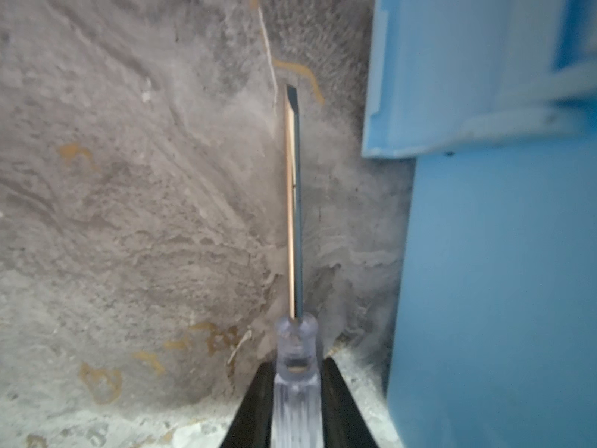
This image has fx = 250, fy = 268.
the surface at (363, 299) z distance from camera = 9.6 cm
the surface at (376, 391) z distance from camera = 10.3 cm
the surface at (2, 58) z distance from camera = 7.1 cm
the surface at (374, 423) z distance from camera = 10.5 cm
